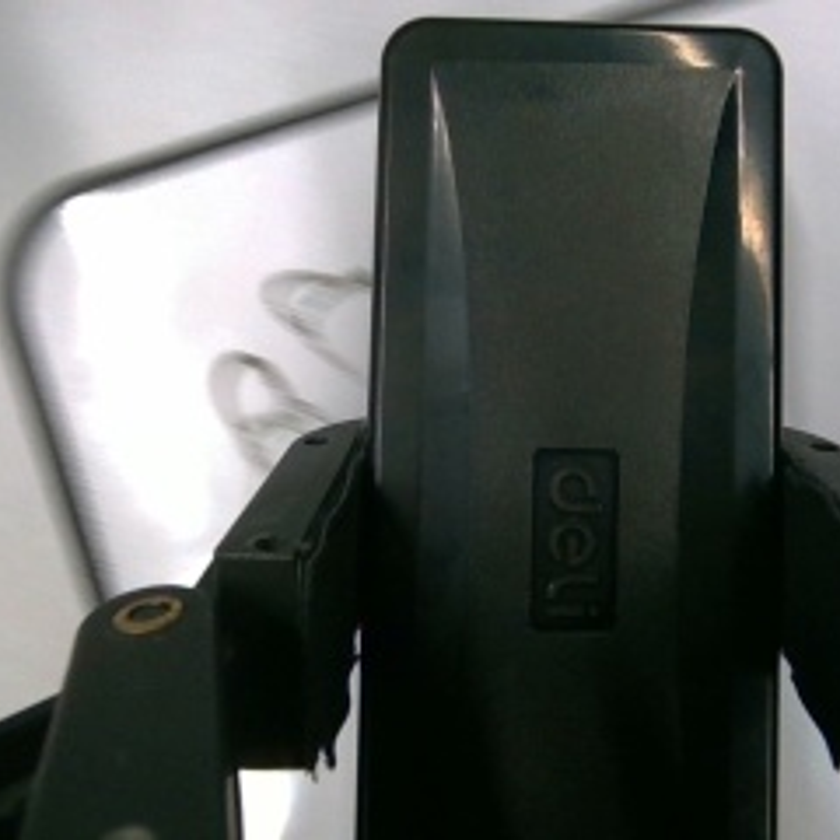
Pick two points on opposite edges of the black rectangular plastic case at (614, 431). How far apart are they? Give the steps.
True span ≈ 4.2 cm
Edges: (377, 429), (776, 434)
Span in the image = √((776 − 377)² + (434 − 429)²) = 399 px
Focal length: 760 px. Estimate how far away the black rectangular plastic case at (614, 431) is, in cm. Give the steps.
Distance = focal length × true span / span in the image = 760 × 4.2 / 399 = 8.0 cm
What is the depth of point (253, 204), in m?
0.119
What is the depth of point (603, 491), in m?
0.078
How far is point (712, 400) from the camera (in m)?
0.079
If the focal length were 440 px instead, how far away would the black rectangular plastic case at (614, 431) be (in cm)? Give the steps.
Distance = focal length × true span / span in the image = 440 × 4.2 / 399 = 4.6 cm
